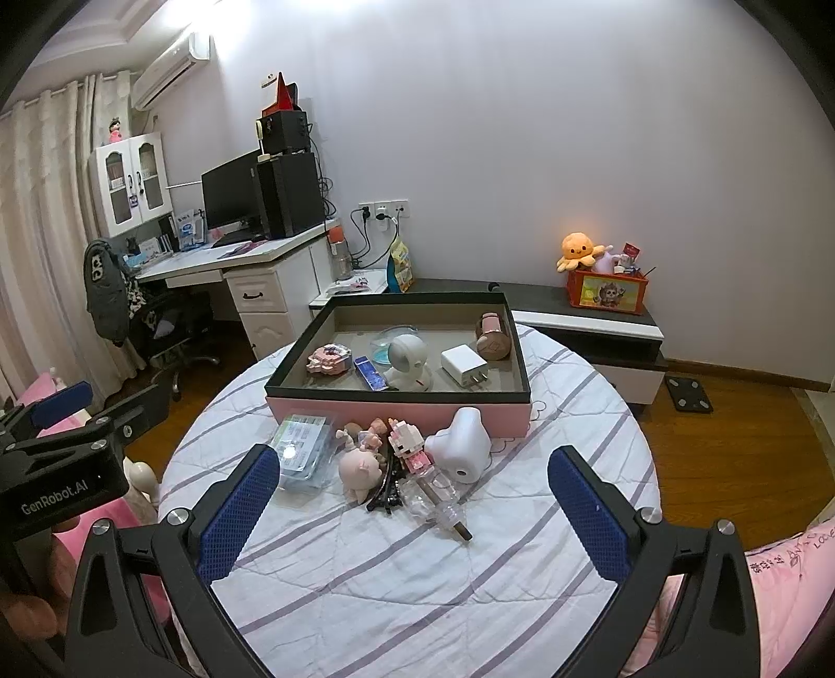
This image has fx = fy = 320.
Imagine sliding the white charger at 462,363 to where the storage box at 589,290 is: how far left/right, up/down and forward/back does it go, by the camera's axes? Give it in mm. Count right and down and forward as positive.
[+645, -272, +733]
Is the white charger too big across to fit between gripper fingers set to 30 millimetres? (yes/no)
yes
